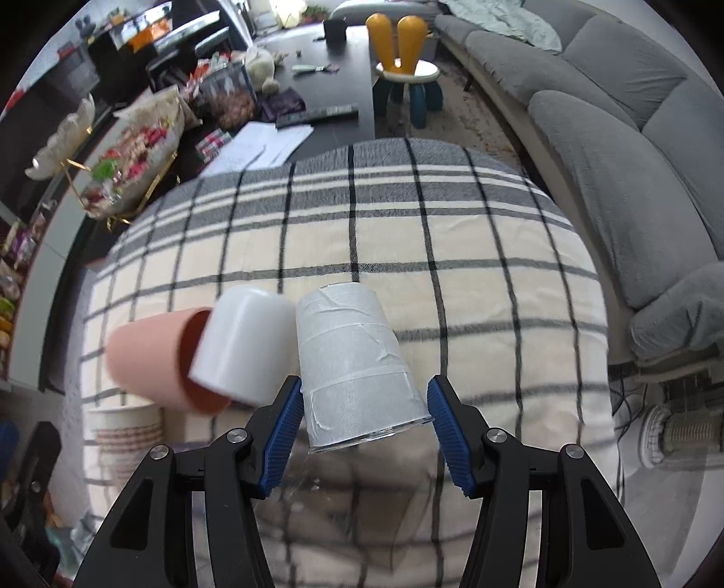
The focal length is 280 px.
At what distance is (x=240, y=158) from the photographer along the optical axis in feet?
1.314

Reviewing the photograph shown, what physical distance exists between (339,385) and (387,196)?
193 mm

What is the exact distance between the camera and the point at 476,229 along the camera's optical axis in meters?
0.223

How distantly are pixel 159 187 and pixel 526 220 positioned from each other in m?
0.588

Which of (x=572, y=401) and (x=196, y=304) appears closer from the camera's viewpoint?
(x=572, y=401)

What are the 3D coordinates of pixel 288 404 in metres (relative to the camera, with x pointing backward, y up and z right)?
(-0.095, -0.034, -0.029)

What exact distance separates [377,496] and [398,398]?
11.4 cm

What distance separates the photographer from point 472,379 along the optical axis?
0.184 m

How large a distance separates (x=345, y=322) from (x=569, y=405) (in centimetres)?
19.1

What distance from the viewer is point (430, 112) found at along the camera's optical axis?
3.407 feet

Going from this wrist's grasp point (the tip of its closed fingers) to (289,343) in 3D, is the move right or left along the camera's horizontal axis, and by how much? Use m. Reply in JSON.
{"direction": "left", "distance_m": 0.045}

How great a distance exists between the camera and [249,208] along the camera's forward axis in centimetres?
24.9

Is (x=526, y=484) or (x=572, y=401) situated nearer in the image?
(x=526, y=484)

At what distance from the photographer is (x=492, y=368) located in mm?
185

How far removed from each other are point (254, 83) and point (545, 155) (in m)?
0.841

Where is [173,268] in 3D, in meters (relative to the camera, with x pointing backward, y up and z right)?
(-0.235, 0.044, -0.199)

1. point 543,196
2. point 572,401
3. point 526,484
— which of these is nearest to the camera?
point 526,484

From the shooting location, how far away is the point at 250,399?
0.134 metres

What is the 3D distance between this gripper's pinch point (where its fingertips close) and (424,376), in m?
0.072

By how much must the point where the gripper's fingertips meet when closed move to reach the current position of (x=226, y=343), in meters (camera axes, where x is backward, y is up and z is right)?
(-0.009, 0.018, -0.078)

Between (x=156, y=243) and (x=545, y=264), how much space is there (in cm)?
40.6

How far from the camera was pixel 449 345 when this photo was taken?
0.194m

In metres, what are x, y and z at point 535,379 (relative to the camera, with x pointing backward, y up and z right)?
(-0.179, -0.052, 0.129)

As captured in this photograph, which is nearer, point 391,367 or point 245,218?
point 391,367

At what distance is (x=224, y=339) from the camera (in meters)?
0.140

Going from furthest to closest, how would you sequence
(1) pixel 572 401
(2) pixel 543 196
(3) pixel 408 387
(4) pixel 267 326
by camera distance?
(2) pixel 543 196 → (1) pixel 572 401 → (4) pixel 267 326 → (3) pixel 408 387

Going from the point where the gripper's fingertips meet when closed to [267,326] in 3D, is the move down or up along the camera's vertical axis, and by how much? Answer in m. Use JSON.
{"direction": "up", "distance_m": 0.028}
